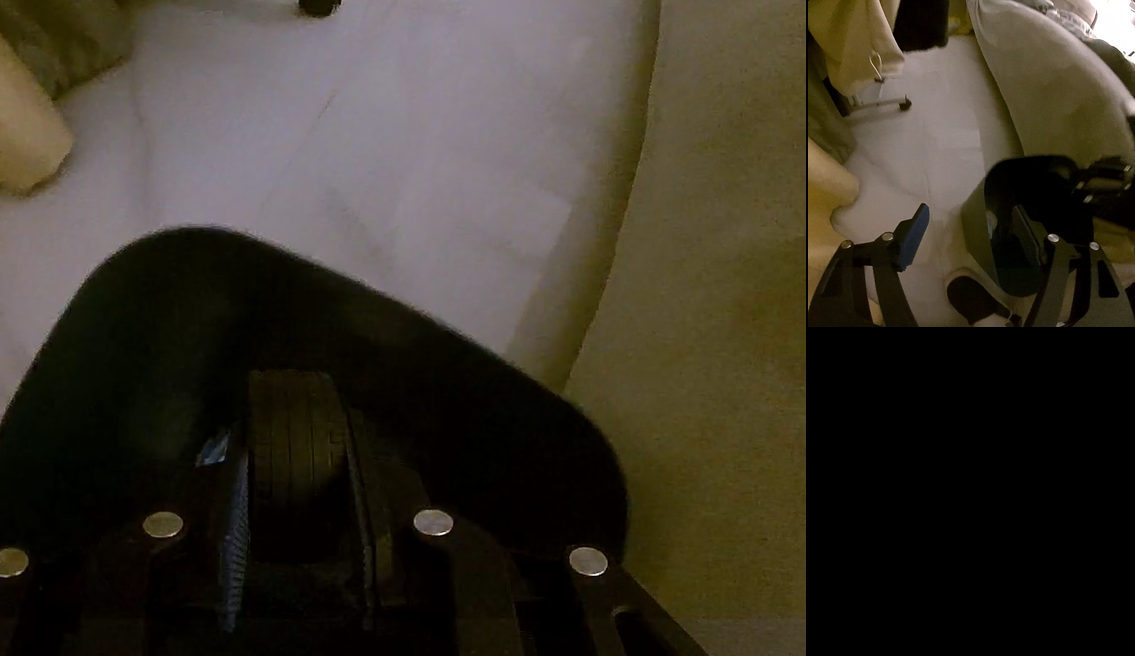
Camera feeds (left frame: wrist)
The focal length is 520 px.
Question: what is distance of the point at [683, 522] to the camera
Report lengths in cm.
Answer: About 15.2 cm.

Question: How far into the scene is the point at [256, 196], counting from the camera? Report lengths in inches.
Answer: Approximately 18.5 in.

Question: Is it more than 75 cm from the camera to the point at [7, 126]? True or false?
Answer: False

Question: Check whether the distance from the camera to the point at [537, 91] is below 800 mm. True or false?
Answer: True

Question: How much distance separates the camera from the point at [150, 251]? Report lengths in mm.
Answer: It's about 166 mm away.

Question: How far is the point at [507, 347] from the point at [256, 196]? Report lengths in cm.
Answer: approx 27.4 cm

